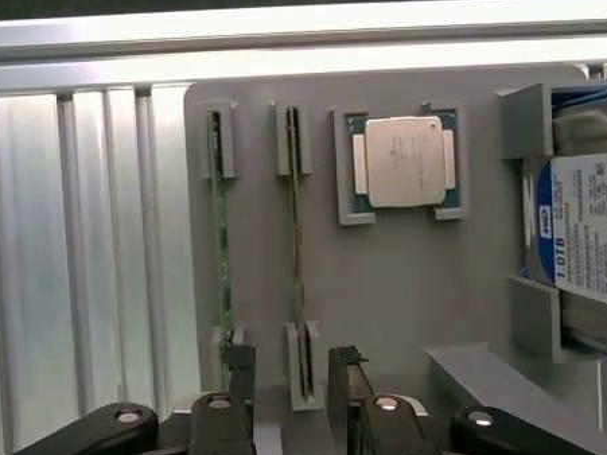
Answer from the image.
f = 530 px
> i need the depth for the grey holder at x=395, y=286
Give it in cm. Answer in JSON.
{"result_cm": 27.5}
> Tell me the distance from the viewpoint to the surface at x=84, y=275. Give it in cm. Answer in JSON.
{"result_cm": 26.8}
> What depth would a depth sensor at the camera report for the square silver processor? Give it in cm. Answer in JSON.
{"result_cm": 25.7}
